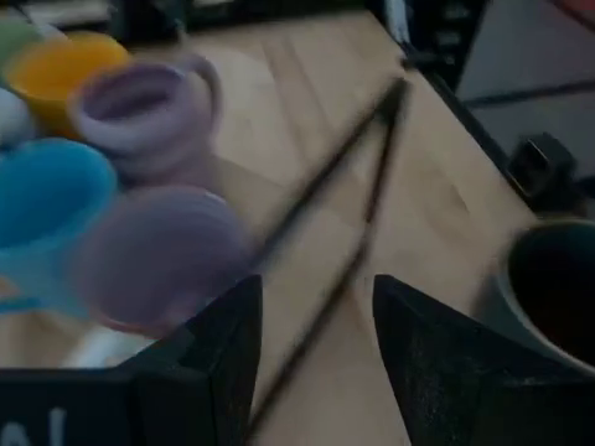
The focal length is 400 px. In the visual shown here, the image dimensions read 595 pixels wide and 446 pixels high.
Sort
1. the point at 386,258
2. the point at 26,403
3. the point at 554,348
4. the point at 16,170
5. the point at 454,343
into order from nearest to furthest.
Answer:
the point at 26,403
the point at 454,343
the point at 554,348
the point at 16,170
the point at 386,258

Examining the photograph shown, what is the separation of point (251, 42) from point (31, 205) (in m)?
0.45

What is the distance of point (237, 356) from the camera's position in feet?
0.24

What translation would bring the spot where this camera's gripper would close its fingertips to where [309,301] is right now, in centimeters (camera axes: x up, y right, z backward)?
(-3.5, 0.0, -17.2)

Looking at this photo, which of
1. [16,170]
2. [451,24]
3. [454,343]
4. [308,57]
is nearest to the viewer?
[454,343]

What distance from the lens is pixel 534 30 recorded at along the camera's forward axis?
2.29 m

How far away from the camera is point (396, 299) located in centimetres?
8.9

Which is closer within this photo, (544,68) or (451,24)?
(451,24)

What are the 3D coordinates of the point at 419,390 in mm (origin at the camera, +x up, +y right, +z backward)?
(-33, 24, -79)

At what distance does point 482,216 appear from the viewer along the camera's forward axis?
0.39 metres

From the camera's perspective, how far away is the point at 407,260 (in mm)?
357

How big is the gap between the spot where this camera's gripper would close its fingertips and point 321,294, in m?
0.18

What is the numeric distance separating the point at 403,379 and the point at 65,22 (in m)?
0.78

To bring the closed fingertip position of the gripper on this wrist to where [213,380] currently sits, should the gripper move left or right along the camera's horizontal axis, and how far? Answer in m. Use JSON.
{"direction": "left", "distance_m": 0.020}

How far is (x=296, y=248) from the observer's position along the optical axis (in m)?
0.31

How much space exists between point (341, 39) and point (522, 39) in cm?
211.9

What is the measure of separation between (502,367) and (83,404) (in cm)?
5.6

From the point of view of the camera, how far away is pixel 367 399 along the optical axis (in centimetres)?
28.1

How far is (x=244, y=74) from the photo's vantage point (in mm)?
556

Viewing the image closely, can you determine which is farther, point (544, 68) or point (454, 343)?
point (544, 68)

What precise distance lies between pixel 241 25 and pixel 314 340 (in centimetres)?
53.8

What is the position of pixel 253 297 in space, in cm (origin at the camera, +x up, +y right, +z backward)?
(-1.7, -1.0, -8.9)

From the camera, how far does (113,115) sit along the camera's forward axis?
0.29 metres

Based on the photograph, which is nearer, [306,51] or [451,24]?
[306,51]

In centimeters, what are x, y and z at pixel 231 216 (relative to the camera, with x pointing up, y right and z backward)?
(0.3, -3.5, -20.8)

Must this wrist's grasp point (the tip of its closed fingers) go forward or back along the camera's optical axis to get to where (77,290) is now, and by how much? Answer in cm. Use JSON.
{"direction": "forward", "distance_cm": 7.1}

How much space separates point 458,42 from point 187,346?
801mm
